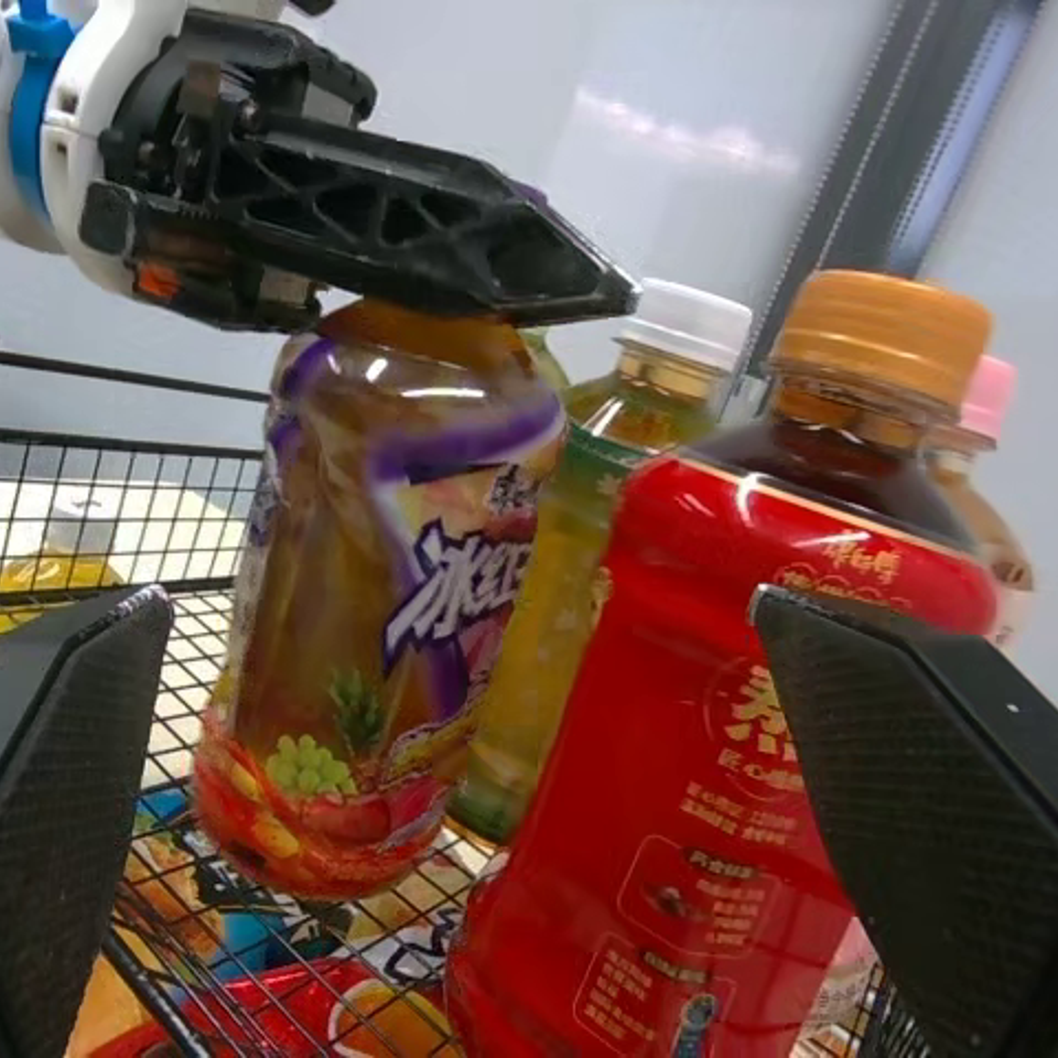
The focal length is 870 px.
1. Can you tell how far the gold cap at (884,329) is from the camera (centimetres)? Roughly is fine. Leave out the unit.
14
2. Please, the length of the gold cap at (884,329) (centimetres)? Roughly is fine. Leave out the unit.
3
